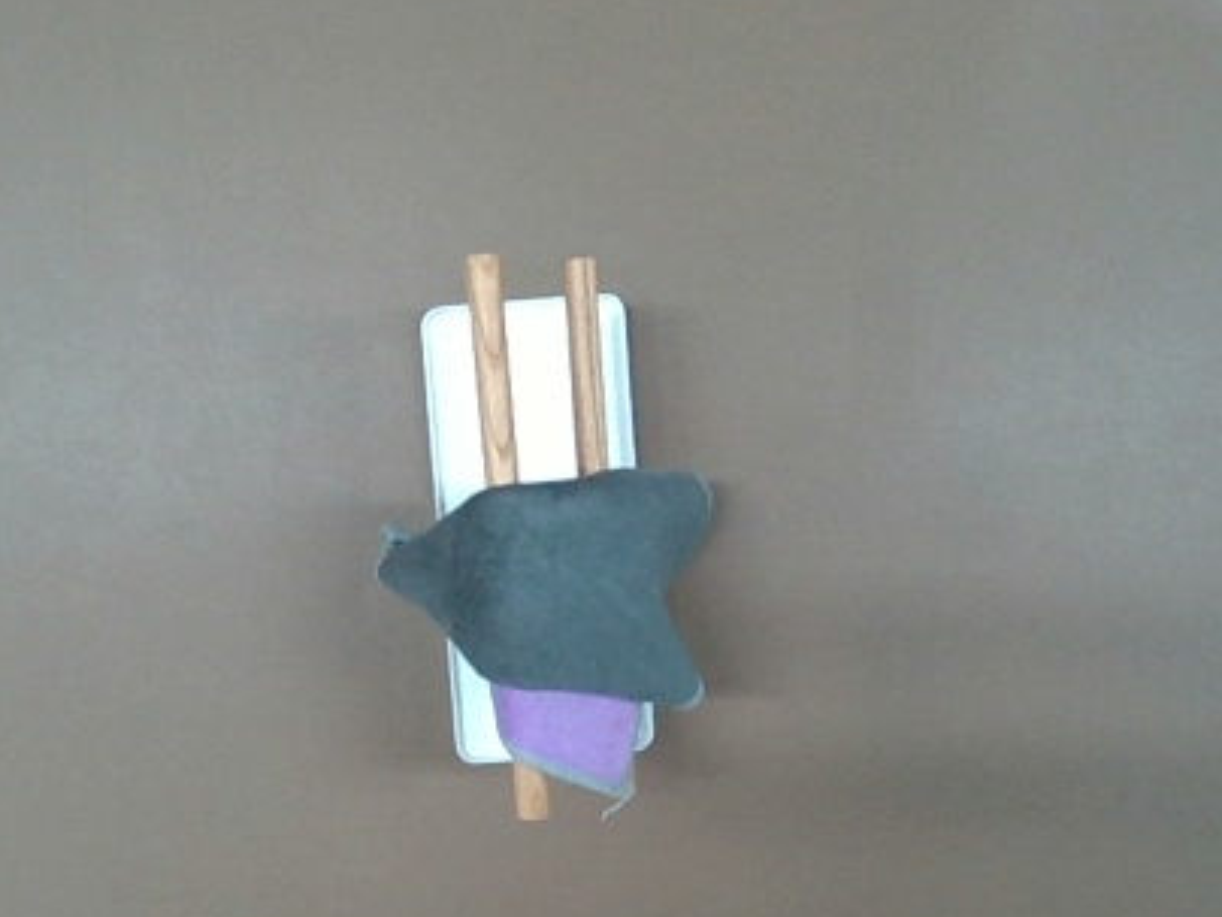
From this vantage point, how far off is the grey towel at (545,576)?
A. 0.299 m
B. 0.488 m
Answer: B
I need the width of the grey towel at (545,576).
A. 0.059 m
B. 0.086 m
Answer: B
